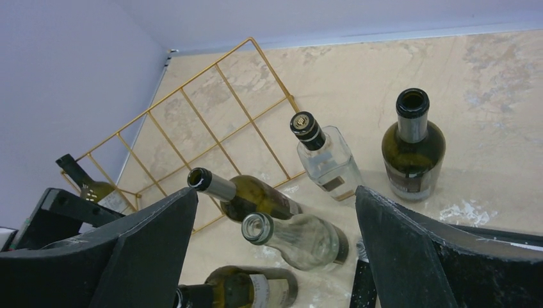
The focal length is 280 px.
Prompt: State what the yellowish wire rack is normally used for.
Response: Holding or storing items

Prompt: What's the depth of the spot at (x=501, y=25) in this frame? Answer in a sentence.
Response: The camera sees the spot at (x=501, y=25) at a depth of 0.534 metres.

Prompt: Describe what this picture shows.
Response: Several green and clear bottles stand or lie on a worn, light-coloured surface near a yellowish wire rack, with dark gripper fingers in the foreground.

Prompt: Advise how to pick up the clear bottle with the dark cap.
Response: Grip it gently but firmly around the body and keep it upright, since it looks like breakable glass.

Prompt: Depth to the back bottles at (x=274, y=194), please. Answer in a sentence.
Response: Seen from the camera, the back bottles at (x=274, y=194) lie at a depth of 0.446 metres.

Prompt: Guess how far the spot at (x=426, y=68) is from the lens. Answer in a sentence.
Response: By my estimate, the spot at (x=426, y=68) is 0.567 metres from the camera.

